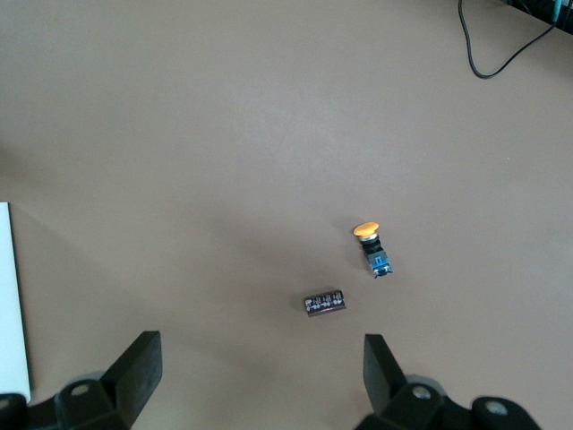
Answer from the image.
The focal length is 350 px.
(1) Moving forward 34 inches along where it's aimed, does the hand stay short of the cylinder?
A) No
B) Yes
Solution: A
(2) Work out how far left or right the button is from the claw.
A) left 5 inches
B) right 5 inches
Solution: B
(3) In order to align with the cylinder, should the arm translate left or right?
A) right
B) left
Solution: A
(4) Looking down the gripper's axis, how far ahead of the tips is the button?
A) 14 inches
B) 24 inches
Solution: A
